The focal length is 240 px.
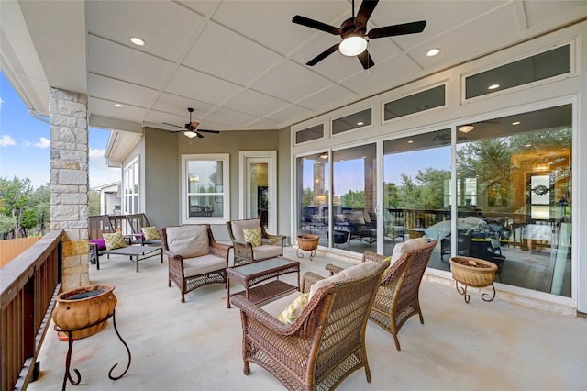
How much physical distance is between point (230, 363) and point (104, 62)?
415 centimetres

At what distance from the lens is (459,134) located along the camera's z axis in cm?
353

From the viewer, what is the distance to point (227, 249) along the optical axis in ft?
11.6

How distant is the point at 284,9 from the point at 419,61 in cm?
218

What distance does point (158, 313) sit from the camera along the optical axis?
2707mm

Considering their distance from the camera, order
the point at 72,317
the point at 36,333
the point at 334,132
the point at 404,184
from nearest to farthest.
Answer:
the point at 72,317 < the point at 36,333 < the point at 404,184 < the point at 334,132

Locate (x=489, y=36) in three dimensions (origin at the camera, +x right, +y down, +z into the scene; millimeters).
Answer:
(2413, -1961, 2916)

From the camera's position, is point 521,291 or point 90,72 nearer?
point 521,291

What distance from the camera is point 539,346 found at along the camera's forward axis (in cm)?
212

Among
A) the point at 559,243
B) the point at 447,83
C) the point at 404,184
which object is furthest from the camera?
the point at 404,184

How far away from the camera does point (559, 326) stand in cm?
243

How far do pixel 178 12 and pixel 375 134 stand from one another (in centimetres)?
346

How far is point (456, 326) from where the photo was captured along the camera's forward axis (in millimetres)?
2434

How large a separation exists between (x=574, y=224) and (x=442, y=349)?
7.21 ft

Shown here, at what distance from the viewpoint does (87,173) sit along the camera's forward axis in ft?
10.5

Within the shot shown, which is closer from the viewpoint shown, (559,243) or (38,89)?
(559,243)

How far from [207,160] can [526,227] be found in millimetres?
6830

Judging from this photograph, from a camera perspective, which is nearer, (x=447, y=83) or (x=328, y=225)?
(x=447, y=83)

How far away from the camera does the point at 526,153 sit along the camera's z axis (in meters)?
3.16

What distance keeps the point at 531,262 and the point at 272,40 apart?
4436 mm

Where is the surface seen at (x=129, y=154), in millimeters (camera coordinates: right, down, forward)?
(-5763, -1437, 8328)

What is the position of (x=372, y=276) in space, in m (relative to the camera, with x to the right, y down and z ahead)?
(0.48, 0.50, 1.44)

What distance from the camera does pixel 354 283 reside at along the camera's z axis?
1.33m
